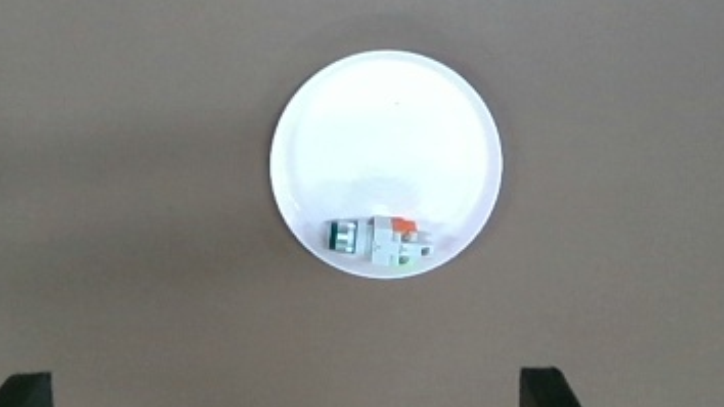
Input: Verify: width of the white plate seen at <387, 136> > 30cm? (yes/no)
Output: No.
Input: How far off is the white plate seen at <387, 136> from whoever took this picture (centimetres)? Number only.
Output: 64.3
